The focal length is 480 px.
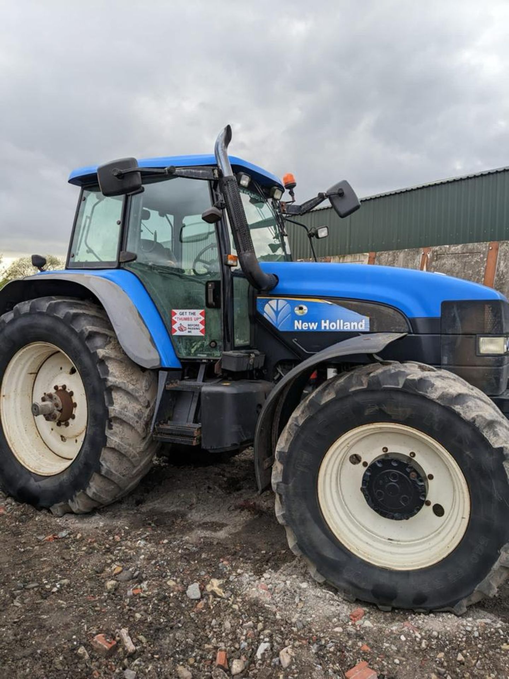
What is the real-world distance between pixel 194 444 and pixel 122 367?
0.72 meters

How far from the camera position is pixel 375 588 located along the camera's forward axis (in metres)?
2.30

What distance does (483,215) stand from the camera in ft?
44.8

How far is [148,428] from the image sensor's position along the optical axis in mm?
3195

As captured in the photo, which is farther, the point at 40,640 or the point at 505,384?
the point at 505,384

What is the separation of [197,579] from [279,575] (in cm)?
44

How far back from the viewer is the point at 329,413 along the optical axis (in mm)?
2455

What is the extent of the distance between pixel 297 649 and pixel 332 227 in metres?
15.9

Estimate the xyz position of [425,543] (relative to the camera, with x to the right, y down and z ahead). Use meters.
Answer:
(0.85, 1.01, 2.37)

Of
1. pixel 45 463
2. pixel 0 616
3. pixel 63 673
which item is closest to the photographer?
pixel 63 673

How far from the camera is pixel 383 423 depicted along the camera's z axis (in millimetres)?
2395

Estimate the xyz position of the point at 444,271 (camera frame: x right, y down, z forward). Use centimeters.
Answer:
(523, -188, 1320)

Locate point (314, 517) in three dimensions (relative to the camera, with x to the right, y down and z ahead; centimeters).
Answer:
(31, 93, 248)

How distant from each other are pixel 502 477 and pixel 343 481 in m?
0.77

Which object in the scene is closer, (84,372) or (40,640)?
(40,640)

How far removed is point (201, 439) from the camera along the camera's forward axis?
3027 millimetres

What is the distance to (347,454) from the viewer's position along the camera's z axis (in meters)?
2.53

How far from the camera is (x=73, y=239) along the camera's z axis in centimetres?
391

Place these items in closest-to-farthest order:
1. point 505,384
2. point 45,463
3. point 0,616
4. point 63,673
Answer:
1. point 63,673
2. point 0,616
3. point 505,384
4. point 45,463

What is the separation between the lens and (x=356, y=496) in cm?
254

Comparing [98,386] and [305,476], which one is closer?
[305,476]

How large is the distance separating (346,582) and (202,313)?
1822 millimetres

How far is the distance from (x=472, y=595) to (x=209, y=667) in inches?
47.8
